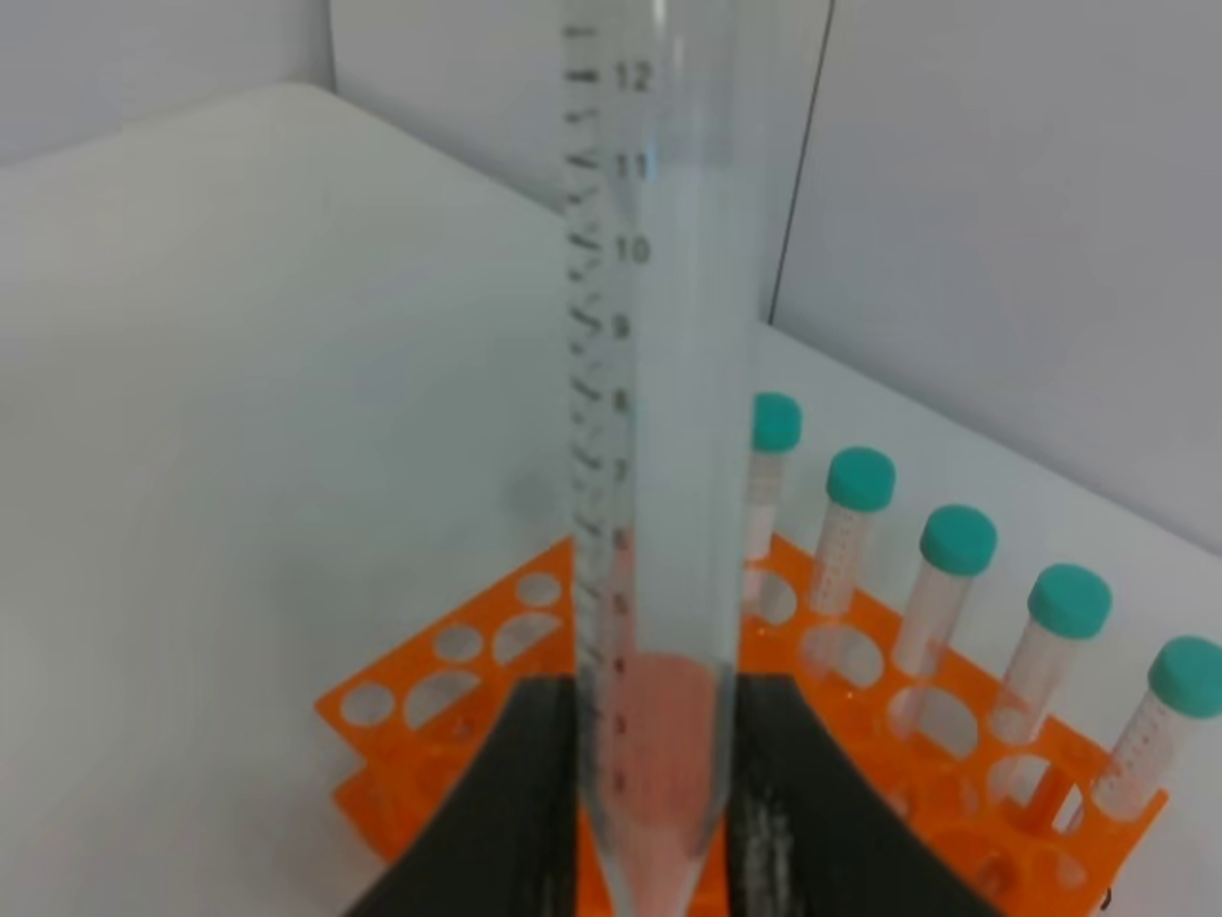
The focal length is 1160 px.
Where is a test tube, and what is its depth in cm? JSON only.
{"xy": [1072, 600], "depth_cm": 35.4}
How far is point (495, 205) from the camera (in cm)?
72.3
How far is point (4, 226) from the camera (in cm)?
65.6
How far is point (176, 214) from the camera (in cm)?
68.2
